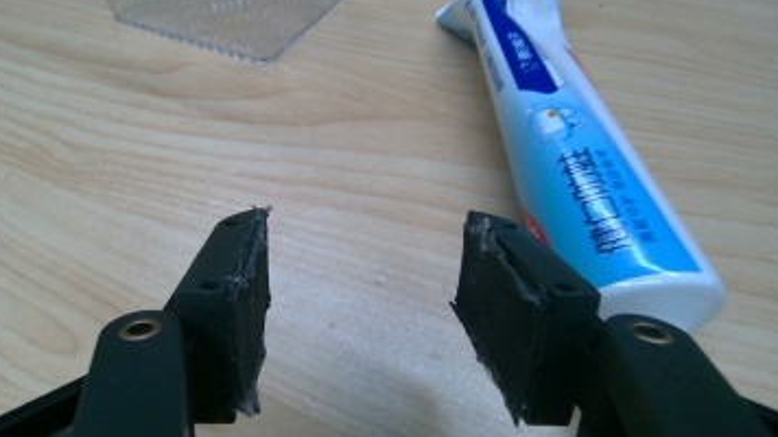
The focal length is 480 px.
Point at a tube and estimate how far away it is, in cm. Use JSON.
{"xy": [599, 215], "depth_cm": 11.3}
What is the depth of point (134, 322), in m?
0.070
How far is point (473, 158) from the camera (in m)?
0.177
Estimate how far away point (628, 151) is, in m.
0.126
